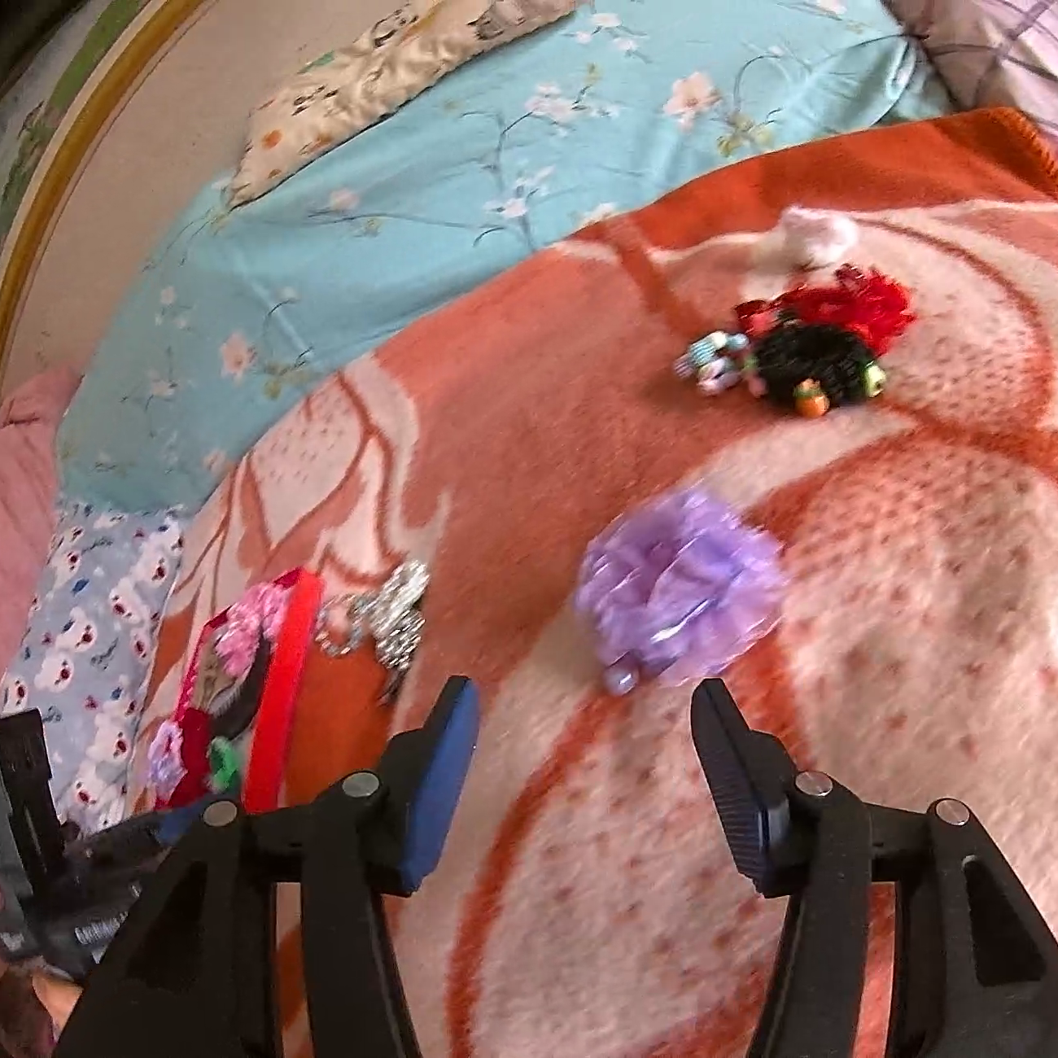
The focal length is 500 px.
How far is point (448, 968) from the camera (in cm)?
14.0
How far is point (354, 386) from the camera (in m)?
0.467
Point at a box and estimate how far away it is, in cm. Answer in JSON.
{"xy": [285, 676], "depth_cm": 32.6}
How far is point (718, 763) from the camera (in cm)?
9.4
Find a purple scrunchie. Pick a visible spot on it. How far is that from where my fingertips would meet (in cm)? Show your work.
Where the fingertips would meet: pixel (582, 696), depth ≈ 12.9 cm
Purple scrunchie: pixel (679, 590), depth ≈ 15.8 cm
Ahead = object depth − fingertip depth = 15.8 − 12.9 = 2.9 cm
Right of the fingertips ≈ 3.1 cm
Down from the fingertips ≈ -2.6 cm
Distance = √(ahead² + right² + down²) = √(2.9² + 3.1² + (-2.6)²) = 5.0 cm
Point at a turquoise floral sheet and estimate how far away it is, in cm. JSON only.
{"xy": [439, 187], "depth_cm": 39.0}
